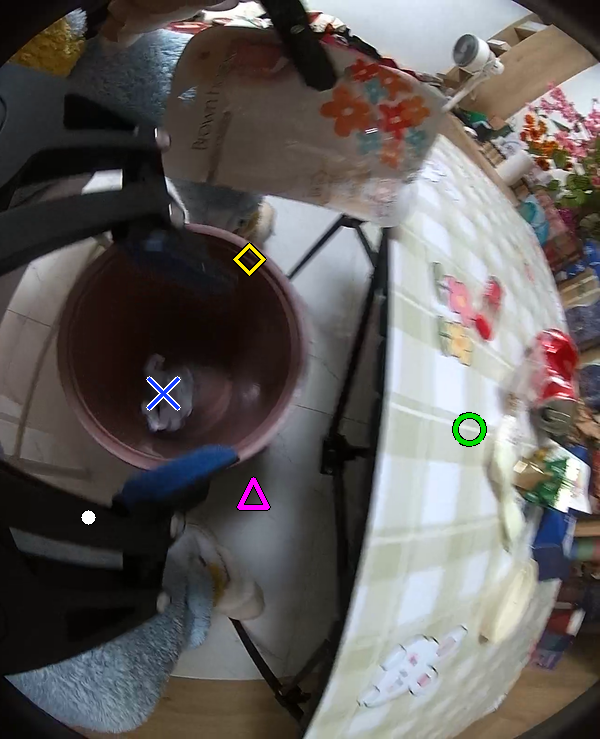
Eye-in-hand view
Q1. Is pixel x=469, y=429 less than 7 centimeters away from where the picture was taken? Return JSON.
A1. {"value": false}

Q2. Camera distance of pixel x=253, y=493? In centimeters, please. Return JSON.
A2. {"value_cm": 56.6}

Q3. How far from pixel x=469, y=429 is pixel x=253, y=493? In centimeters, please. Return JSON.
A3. {"value_cm": 51.3}

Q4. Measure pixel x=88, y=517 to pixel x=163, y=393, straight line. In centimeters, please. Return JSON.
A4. {"value_cm": 39.6}

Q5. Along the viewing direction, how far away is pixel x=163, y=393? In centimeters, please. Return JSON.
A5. {"value_cm": 40.1}

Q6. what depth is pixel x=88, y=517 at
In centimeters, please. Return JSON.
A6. {"value_cm": 4.3}

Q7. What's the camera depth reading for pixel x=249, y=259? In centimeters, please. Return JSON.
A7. {"value_cm": 30.9}

